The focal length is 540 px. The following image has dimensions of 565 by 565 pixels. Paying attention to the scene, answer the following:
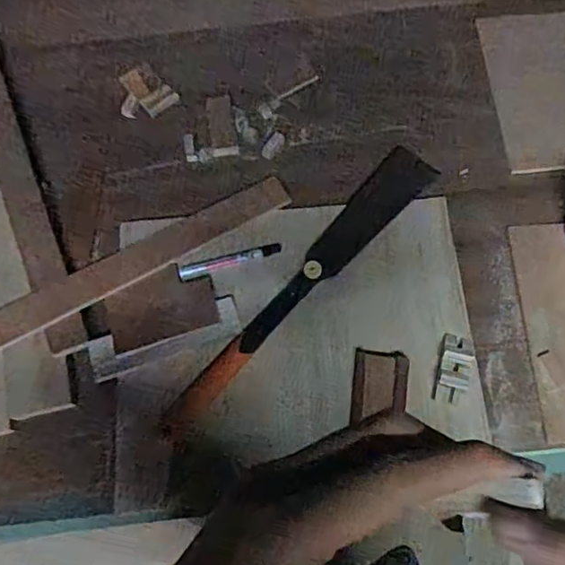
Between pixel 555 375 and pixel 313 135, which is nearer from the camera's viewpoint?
pixel 555 375

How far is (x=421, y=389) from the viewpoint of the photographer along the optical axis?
70.2cm

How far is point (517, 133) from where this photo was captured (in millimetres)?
964

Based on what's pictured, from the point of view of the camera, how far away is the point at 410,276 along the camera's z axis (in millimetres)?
772

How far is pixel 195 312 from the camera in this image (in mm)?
767

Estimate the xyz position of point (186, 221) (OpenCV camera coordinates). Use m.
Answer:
(-0.134, -0.083, 0.822)

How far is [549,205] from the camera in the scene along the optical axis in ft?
2.696

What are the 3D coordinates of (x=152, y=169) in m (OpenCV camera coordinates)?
(-0.193, -0.168, 0.881)

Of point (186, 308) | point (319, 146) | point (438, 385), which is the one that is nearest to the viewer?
point (438, 385)

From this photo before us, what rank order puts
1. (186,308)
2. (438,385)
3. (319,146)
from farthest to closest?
1. (319,146)
2. (186,308)
3. (438,385)

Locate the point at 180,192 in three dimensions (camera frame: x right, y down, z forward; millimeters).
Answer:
(-146, -130, 854)

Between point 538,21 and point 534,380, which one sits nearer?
point 534,380

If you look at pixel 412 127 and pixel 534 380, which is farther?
pixel 412 127

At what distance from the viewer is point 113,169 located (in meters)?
0.888

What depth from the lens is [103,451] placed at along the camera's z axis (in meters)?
0.736

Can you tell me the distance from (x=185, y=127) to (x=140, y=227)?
0.626 feet

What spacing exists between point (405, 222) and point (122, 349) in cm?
43.9

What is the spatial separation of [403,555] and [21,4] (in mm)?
1162

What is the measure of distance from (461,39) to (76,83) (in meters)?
0.645

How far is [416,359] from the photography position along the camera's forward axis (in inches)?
28.63

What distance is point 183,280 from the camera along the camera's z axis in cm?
78.7

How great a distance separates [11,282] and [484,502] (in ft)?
2.670

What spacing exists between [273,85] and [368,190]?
0.264 metres
